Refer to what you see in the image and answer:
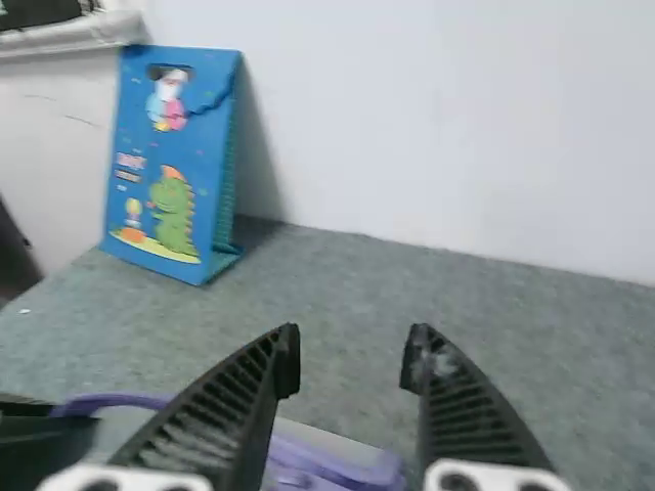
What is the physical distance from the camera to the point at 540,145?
1.309 feet

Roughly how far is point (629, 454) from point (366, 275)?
27.4 centimetres

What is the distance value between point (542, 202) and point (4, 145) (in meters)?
0.896

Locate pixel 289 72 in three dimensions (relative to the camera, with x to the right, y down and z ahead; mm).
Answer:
(-50, -179, 476)

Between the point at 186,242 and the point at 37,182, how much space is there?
0.505 meters

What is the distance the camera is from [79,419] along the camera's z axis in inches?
7.15

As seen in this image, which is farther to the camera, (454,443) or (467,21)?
(467,21)

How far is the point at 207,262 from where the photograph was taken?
523 millimetres

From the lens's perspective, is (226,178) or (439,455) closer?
(439,455)

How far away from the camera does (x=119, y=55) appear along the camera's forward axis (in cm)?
56.0

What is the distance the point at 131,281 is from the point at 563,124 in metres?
0.498

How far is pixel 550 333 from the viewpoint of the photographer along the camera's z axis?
1.301 ft

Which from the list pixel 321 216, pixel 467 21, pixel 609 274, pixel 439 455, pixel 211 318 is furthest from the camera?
pixel 321 216

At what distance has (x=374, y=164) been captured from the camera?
0.492 meters

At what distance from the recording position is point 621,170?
379 millimetres

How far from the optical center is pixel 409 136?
1.489 feet

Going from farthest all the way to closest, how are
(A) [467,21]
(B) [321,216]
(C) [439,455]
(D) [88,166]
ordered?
(D) [88,166], (B) [321,216], (A) [467,21], (C) [439,455]

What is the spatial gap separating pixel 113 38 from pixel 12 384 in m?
0.382

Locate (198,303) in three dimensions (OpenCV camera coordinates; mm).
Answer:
(-155, 63, 512)

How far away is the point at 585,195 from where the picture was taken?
40.5cm

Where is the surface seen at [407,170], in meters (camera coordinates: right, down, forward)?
(0.073, -0.079, 0.477)

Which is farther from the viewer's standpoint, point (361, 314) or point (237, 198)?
point (237, 198)

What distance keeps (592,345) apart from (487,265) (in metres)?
0.128
